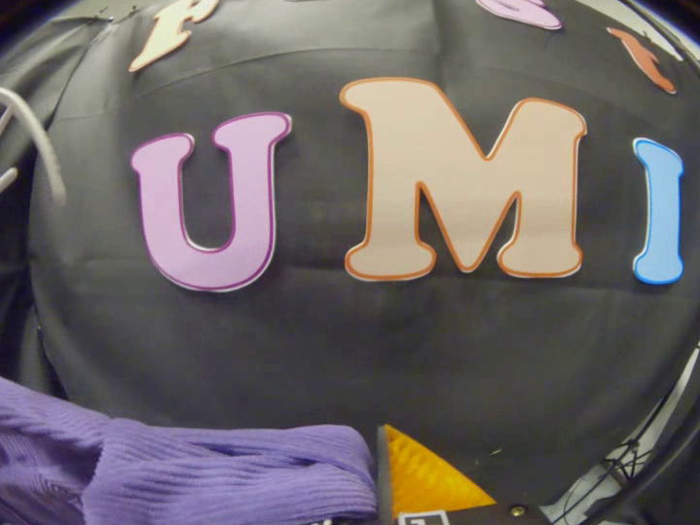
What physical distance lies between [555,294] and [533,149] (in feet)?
0.79

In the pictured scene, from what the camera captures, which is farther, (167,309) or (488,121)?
(167,309)

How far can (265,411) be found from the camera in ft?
1.33

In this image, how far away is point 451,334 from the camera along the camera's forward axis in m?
0.40

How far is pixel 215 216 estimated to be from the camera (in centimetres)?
42.2

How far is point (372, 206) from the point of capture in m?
0.38

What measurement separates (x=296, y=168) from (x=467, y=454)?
56.8 cm

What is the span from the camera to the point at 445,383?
400mm

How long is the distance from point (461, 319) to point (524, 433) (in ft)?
0.93

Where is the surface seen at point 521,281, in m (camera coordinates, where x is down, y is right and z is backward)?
(0.025, 0.242, -0.392)

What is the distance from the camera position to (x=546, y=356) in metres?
0.40

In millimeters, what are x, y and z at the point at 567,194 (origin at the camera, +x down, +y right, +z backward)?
(-123, 305, -357)

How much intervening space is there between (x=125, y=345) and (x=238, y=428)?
251mm

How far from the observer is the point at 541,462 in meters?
0.40

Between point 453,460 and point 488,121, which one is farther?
point 453,460

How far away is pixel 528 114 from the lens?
340mm

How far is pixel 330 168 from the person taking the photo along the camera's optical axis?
387 millimetres

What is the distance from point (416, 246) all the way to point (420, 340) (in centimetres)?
14.3

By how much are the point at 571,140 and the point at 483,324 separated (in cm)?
34.6

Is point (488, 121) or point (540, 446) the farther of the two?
point (540, 446)

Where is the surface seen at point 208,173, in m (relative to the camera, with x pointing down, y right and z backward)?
(-0.155, -0.208, -0.415)
